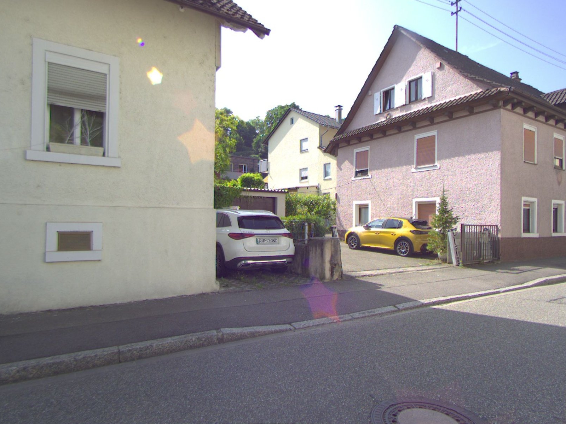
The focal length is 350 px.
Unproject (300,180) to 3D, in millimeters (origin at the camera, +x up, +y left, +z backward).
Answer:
(2844, -1653, -33073)

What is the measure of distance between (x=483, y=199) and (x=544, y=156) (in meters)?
4.16

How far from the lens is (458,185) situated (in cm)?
1358

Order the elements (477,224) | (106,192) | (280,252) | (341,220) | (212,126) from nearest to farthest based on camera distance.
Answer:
1. (106,192)
2. (212,126)
3. (280,252)
4. (477,224)
5. (341,220)

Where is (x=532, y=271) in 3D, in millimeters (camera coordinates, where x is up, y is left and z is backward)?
(-1659, -7180, -10212)

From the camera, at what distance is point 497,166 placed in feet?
41.0

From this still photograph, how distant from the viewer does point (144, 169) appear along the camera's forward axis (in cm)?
621

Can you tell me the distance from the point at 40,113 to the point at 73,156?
794 mm

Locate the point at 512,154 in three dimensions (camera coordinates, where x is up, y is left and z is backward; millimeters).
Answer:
(2026, -8438, -13061)

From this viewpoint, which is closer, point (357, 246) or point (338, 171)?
point (357, 246)

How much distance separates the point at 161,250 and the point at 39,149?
2.47 meters

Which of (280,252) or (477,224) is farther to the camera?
(477,224)

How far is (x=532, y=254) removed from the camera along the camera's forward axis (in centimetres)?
1385

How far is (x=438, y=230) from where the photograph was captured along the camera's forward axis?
1233cm

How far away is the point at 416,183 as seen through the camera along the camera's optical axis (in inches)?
594

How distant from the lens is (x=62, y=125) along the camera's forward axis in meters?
5.97

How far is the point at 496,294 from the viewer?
25.6 feet

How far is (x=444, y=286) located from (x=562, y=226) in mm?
11353

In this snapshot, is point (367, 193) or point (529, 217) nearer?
point (529, 217)

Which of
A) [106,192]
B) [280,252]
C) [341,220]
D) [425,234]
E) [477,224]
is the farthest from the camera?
[341,220]

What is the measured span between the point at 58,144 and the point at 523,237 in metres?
15.2

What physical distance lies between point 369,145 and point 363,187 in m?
2.04

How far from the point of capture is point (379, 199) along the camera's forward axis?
55.1 ft
